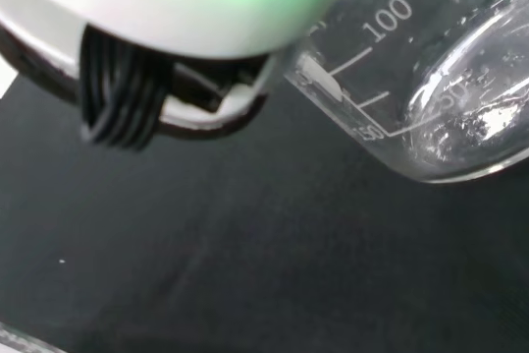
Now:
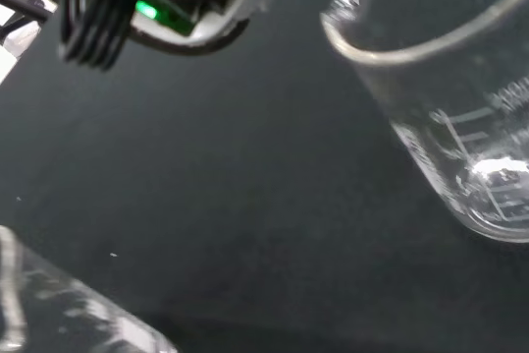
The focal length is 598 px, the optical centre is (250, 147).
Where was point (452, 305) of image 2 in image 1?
[464, 292]
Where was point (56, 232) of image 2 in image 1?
[20, 241]
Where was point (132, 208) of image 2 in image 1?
[91, 204]
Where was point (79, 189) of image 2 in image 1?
[47, 189]
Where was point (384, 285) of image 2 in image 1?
[364, 270]
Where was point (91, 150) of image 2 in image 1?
[65, 145]
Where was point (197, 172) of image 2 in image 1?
[159, 150]
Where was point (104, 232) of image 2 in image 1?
[62, 236]
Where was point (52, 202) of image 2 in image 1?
[23, 207]
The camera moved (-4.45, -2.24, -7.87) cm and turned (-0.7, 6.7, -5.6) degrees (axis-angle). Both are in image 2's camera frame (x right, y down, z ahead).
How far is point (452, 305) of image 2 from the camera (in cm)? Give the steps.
Same point in image 1: (464, 292)
Lens distortion: small
Corrected for the turn = (464, 292) rotated by (0.7, -6.7, 5.6) degrees = (373, 296)
Shift in x = 373 − 452 = -79 px
Pixels from centre = 373 − 250 = 123 px
Depth = (focal length × move right − pixels from centre × move ahead) ÷ shift = (598 × (-4.45) − 123 × (-7.87)) ÷ (-79) = (-2661.1 − (-968.01)) ÷ (-79) = -1693.09 ÷ (-79) = 21.4 cm
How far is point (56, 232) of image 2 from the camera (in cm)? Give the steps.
Same point in image 1: (20, 241)
Lens distortion: small
Corrected for the turn = (20, 241) rotated by (0.7, -6.7, 5.6) degrees = (-72, 211)
Shift in x = -72 − 56 = -128 px
Pixels from centre = -72 − 250 = -322 px
Depth = (focal length × move right − pixels from centre × move ahead) ÷ shift = (598 × (-4.45) − (-322) × (-7.87)) ÷ (-128) = (-2661.1 − 2534.14) ÷ (-128) = -5195.24 ÷ (-128) = 40.6 cm
